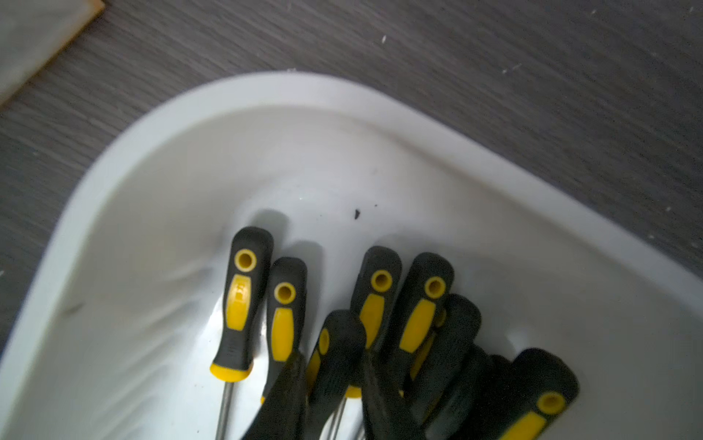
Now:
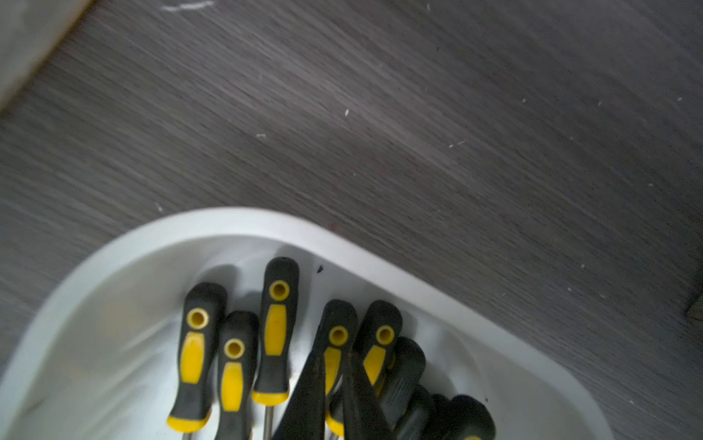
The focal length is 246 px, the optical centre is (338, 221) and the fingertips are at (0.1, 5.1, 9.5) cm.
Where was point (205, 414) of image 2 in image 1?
[248, 365]
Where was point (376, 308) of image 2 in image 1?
[423, 259]
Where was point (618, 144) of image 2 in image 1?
out of view
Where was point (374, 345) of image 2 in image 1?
[422, 298]
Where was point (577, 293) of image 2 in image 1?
[661, 241]
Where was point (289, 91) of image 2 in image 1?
[321, 19]
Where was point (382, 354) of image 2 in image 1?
[431, 309]
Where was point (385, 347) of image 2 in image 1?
[434, 300]
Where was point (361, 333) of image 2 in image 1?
[406, 285]
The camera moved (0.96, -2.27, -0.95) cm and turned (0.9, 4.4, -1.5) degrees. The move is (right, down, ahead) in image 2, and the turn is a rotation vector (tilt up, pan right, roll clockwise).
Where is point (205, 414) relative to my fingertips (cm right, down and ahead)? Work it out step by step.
In image 1: (248, 365)
Lens distortion: small, but non-square pixels can throw off triangulation
Depth ≈ 11.0 cm
Right of the camera ≈ -5.9 cm
Down from the camera ≈ 8.0 cm
Offset = (right, down, depth) - fingertips = (-5.9, 8.0, 11.0) - (0.1, 5.1, 9.5) = (-6.0, 2.9, 1.5) cm
Between the fingers? no
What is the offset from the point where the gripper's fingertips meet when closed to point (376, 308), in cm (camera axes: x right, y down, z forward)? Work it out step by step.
In image 1: (423, 259)
Lens distortion: small
Corrected for the turn = (423, 259) rotated by (-0.9, -4.4, 1.5) degrees = (402, 264)
Shift in y = 264 - 308 = -44 px
Pixels from centre = 264 - 221 = 43 px
Depth = (focal length * move down - pixels from centre * move ahead) / shift = (246 * (-2.27) - 43 * (-0.95)) / (-44) = (-558.42 - (-40.85)) / (-44) = -517.57 / (-44) = 11.8 cm
Right of the camera ≈ 1.8 cm
Down from the camera ≈ 3.9 cm
Offset = (right, down, depth) - fingertips = (1.8, 3.9, 11.8) - (0.1, 5.1, 9.5) = (1.7, -1.2, 2.3) cm
Between the fingers? no
